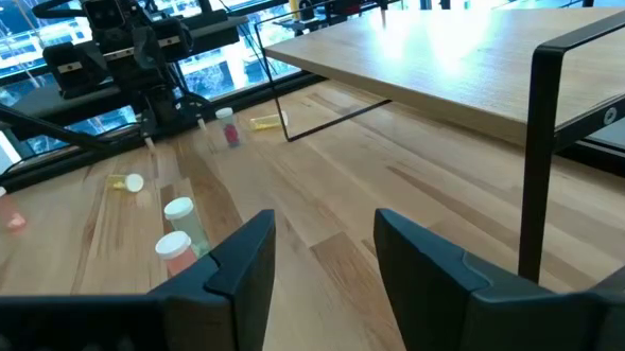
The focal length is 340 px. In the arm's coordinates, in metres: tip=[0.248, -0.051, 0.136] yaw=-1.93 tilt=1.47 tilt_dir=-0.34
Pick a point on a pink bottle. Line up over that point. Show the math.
Pink bottle: pixel (174, 246)
Going straight down, the gripper lands: below the picture
Gap right in the picture ~ -0.131 m
Gap up in the picture ~ 0.124 m
Picture right, in the arm's axes = (cos(yaw), sin(yaw)) = (cos(-1.93), sin(-1.93)) = (-0.352, -0.936)
Picture up, in the arm's axes = (-sin(yaw), cos(yaw)) = (0.936, -0.352)
Move = gap right * picture right + gap up * picture up = -0.131 * (-0.352, -0.936) + 0.124 * (0.936, -0.352) = (0.162, 0.079) m
New position = tip + move = (0.248, -0.051) + (0.162, 0.079) = (0.410, 0.028) m
Length of the move = sqrt(0.162**2 + 0.079**2) = 0.180 m
Lined up to begin with (within 0.02 m)? 0.180 >= 0.02, so no
